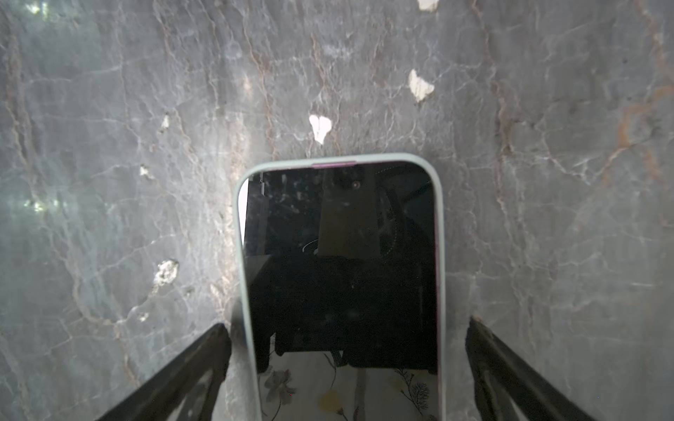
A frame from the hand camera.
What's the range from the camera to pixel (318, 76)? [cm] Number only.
9.1
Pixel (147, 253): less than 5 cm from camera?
no
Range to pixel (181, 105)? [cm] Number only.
9.1
